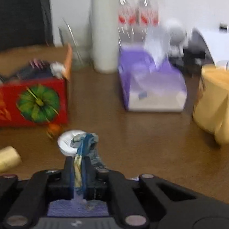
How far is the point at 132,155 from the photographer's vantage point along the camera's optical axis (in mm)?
231

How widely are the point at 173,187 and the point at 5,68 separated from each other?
0.450 metres

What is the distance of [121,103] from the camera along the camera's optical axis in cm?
33.6

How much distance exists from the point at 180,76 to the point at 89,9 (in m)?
0.358

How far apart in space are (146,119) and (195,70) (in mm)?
304

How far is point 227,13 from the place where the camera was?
0.556 m

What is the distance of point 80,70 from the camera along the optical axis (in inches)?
18.83

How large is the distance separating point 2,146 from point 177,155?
218mm

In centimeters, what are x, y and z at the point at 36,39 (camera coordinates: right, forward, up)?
(-17.5, 41.9, 17.4)

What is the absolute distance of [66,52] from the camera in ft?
1.414

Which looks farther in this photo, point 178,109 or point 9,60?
point 9,60

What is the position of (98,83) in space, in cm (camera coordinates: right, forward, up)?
(-3.1, 40.4, 6.2)

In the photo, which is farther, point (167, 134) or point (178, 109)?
point (178, 109)

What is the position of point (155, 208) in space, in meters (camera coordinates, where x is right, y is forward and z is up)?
(0.017, 0.071, -0.036)

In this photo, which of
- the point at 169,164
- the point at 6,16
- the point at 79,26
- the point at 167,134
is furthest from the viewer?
the point at 79,26

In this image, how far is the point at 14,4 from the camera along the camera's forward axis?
372 mm

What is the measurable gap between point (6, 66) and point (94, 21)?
0.751 ft

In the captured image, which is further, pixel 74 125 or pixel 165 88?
pixel 165 88

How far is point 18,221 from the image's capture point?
0.167ft

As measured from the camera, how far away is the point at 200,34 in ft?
1.754

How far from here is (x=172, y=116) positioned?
0.308m

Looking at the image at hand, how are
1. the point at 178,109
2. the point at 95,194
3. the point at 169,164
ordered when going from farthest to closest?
the point at 178,109, the point at 169,164, the point at 95,194

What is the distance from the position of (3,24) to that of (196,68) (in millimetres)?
510
